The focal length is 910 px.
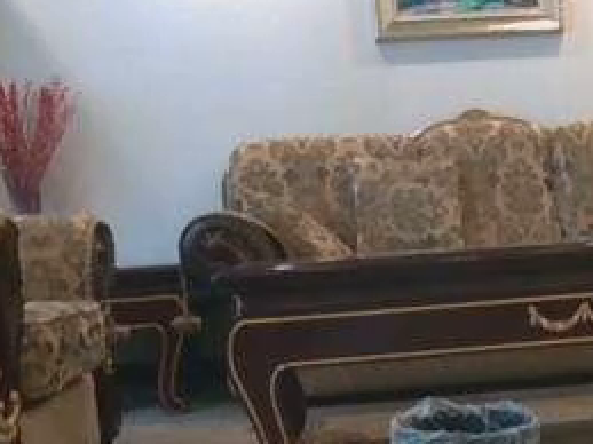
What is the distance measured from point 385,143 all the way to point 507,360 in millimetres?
1118

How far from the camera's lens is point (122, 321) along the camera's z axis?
10.223 ft

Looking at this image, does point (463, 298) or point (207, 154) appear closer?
point (463, 298)

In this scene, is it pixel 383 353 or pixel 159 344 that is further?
pixel 159 344

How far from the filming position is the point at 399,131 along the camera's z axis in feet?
12.926

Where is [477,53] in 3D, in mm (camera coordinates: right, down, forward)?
(778, -710, 3942)

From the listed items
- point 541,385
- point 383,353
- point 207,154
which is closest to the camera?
point 383,353

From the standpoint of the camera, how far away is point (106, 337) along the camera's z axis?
229.8 centimetres

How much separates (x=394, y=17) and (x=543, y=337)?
2.509 metres

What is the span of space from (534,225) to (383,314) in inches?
73.81

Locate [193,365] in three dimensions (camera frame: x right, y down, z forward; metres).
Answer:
(-0.361, 0.509, 3.210)

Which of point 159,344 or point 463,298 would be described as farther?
point 159,344

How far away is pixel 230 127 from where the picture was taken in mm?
3949

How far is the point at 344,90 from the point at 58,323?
224.8 centimetres

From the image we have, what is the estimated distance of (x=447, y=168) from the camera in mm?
3574

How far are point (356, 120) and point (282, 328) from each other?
7.343 ft

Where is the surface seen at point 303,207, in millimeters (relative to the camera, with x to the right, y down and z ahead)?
(33, -50, 3571)

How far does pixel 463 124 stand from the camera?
3734 millimetres

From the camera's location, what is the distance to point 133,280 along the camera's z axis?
306.7 cm

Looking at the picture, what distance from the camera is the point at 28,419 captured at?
1.858 m

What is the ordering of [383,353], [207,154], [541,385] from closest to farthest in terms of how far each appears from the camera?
[383,353], [541,385], [207,154]

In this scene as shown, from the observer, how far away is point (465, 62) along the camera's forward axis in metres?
3.943

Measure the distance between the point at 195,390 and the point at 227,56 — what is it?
57.90 inches
